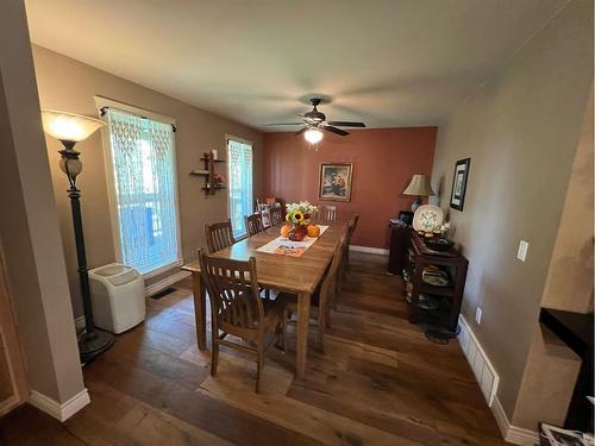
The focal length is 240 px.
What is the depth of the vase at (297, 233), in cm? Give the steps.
Opposite edges: (288, 232), (307, 232)
True size: about 20.5 cm
Size in the image = 307 - 288 = 19 px
Depth = focal length * true size / size in the image = 240 * 20.5 / 19 = 258.9 cm
